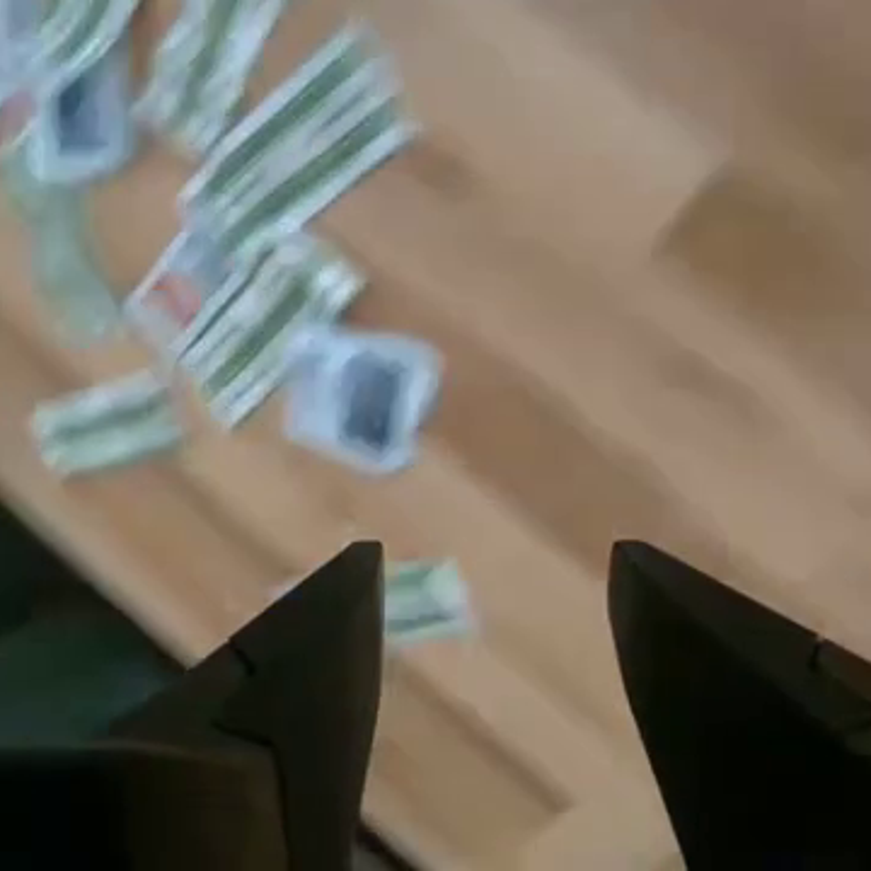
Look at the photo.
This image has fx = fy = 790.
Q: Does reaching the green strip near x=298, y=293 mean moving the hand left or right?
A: Left
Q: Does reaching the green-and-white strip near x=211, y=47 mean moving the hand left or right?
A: Left
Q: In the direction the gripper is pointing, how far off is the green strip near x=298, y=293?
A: Around 18.0 cm
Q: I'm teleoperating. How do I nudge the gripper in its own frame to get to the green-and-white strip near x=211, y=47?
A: Left by 8.4 cm; up by 8.5 cm; forward by 18.8 cm
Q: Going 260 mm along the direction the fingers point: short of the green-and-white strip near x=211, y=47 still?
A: No
